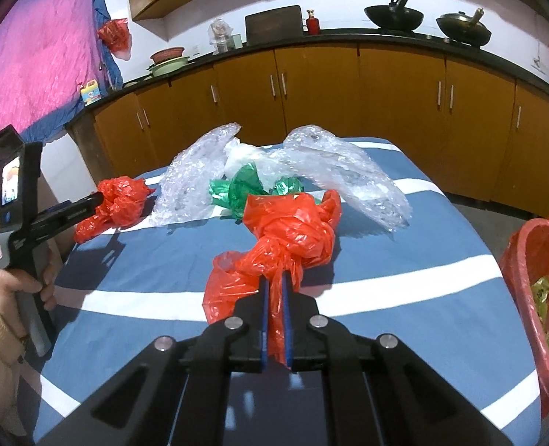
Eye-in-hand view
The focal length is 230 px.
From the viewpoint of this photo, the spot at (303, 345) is 6.7 centimetres away.
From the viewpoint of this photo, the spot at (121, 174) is 106.3 centimetres away.
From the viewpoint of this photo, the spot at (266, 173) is 25.3 centimetres away.
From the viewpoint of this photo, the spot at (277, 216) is 14.4 centimetres away.
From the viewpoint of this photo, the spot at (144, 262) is 22.0 centimetres away.
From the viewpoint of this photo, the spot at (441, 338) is 11.2 centimetres away.
